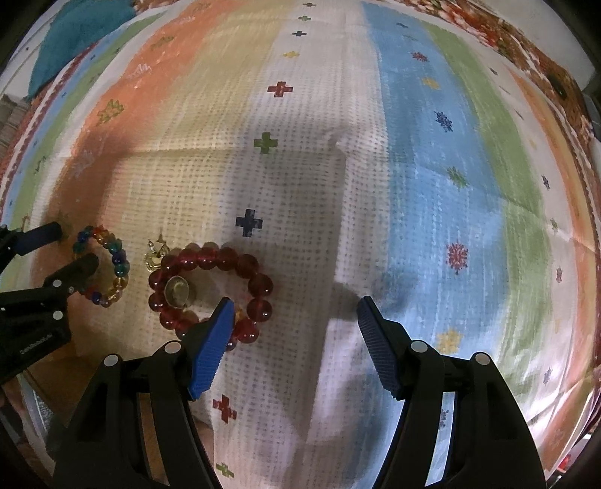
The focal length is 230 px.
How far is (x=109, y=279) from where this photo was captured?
12.2cm

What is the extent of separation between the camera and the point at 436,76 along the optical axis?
16.9 centimetres

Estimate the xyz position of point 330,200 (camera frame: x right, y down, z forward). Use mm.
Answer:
(18, -27, 133)

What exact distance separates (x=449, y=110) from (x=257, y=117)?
17.6 cm

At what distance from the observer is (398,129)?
5.75 inches

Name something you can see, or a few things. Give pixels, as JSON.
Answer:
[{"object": "red bracelet", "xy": [210, 289]}]

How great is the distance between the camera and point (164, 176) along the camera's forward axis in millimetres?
138

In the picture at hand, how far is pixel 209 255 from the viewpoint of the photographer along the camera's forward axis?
5.00 inches

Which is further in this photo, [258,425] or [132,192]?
[132,192]

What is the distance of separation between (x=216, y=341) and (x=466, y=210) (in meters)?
0.177

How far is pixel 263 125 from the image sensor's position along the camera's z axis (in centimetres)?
14.5

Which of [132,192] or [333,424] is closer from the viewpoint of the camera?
[333,424]

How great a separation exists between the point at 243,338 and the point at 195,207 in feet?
0.277

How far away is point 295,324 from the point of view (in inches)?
4.69

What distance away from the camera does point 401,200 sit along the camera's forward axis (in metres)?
0.134

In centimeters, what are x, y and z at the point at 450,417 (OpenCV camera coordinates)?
(10.9, 12.4, 10.5)

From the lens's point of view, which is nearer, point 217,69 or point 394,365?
point 394,365

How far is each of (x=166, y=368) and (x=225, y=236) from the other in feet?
0.275
